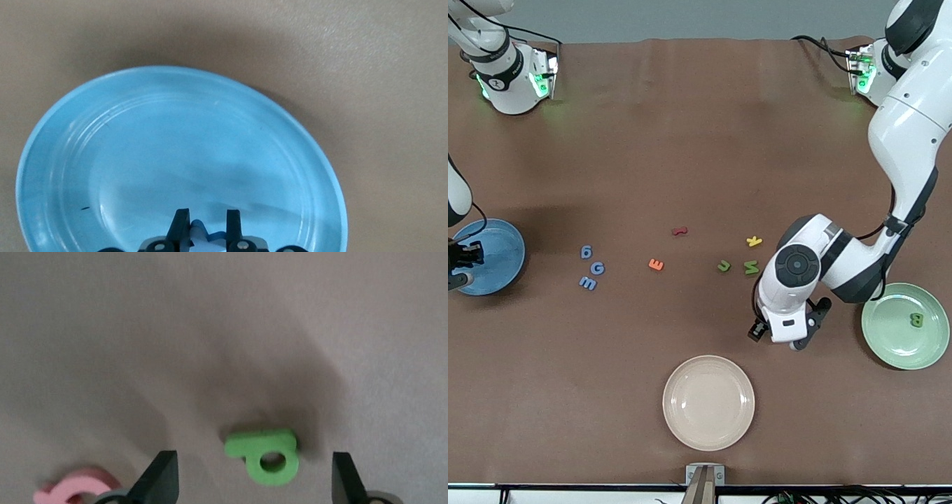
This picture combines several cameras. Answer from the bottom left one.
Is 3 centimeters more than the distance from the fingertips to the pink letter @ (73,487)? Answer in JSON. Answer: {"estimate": false}
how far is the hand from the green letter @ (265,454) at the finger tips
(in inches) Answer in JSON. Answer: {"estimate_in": 0.5}
